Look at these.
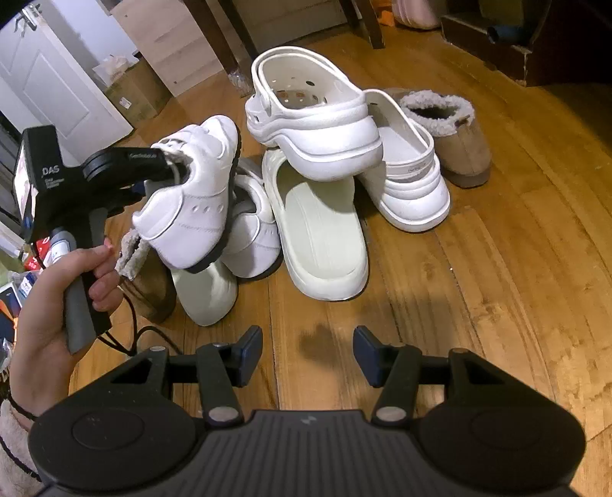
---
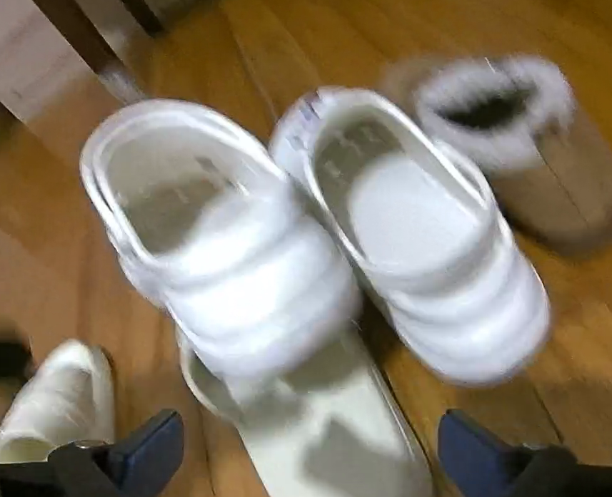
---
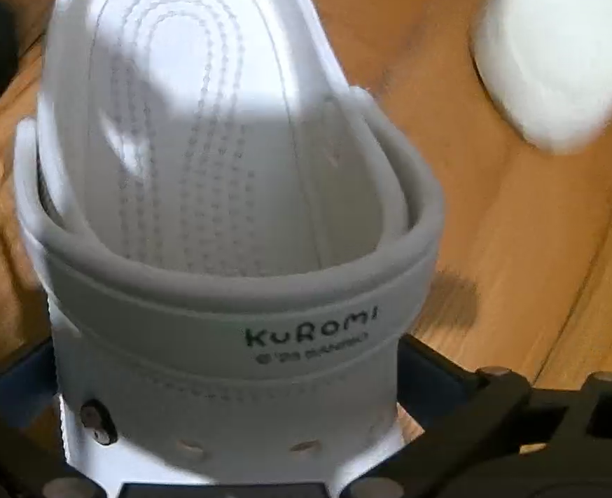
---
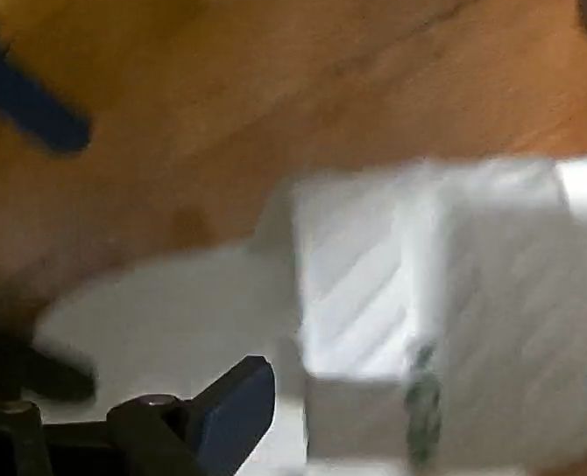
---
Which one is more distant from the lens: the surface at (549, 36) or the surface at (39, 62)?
the surface at (39, 62)
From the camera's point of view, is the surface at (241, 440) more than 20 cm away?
no
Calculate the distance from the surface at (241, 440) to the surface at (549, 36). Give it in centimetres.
24.2 cm
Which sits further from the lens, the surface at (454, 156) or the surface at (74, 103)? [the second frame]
the surface at (74, 103)
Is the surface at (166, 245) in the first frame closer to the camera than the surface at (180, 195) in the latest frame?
yes
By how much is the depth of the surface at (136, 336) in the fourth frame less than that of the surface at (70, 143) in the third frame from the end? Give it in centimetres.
58.9 cm
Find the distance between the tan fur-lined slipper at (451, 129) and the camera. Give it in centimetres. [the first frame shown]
25.9 cm
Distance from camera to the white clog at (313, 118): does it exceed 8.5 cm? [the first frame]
yes
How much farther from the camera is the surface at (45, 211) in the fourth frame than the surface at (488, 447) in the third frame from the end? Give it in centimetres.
21.0 cm
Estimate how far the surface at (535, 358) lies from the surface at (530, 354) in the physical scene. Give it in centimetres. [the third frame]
0.4 cm
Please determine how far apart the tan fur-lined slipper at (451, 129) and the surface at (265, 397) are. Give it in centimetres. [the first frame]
35.4 cm
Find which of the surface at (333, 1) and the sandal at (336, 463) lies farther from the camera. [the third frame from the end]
the surface at (333, 1)
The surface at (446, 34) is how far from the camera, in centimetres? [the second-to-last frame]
23.3 cm
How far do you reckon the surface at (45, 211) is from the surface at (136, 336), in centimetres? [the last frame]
8.6 cm
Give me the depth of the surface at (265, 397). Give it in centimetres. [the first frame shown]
27.7 cm
